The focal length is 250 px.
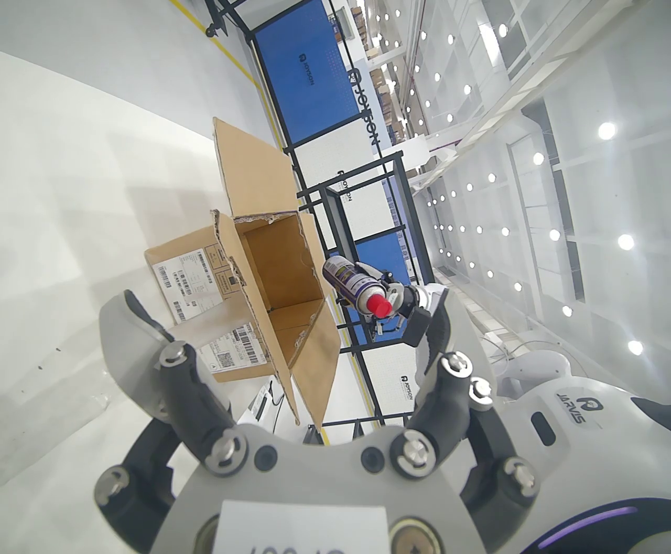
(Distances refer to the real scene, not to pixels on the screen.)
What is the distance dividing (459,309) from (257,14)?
14.048 feet

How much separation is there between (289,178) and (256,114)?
276.4 cm

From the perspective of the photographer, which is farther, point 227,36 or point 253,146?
point 227,36

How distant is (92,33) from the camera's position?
102.0cm

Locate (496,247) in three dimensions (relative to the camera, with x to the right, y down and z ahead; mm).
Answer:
(3654, -711, 5099)

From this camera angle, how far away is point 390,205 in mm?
3134

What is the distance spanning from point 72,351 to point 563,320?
5.915 meters

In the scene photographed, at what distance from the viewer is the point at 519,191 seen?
4.262 meters

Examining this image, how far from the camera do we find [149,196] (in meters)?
0.400

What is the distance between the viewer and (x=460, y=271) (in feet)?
20.204

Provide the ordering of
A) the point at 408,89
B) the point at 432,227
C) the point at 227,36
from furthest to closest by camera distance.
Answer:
the point at 432,227
the point at 408,89
the point at 227,36

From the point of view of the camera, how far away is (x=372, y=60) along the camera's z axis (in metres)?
4.342

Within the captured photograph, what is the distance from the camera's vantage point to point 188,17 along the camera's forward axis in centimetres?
185.4

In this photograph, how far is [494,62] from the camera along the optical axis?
3.357 m

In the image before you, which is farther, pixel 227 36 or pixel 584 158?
pixel 584 158

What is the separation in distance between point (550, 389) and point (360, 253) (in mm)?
2987

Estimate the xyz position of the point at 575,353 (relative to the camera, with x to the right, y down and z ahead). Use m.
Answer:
(4.217, 1.191, 3.872)

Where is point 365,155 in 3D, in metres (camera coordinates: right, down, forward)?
(0.549, -1.535, 3.032)

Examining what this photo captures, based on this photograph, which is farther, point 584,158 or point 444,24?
point 444,24

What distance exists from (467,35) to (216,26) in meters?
3.769

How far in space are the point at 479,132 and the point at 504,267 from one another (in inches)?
104.14

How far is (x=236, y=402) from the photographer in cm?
45.2

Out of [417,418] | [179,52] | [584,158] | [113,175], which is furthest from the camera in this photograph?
[584,158]
